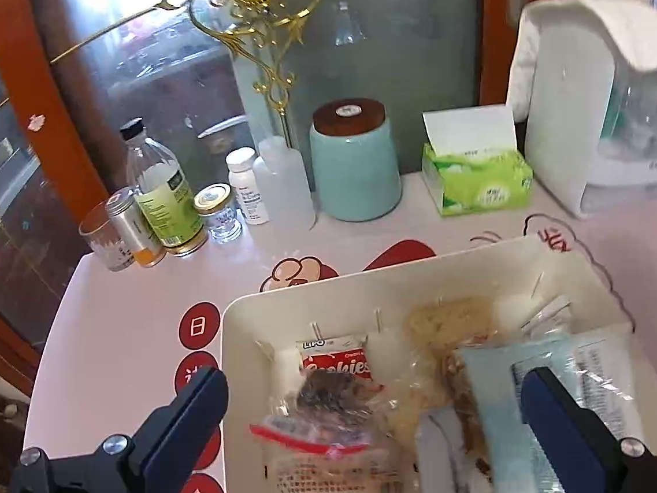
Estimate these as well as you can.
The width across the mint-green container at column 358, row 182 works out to 10cm.
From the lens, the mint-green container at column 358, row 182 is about 41cm away.
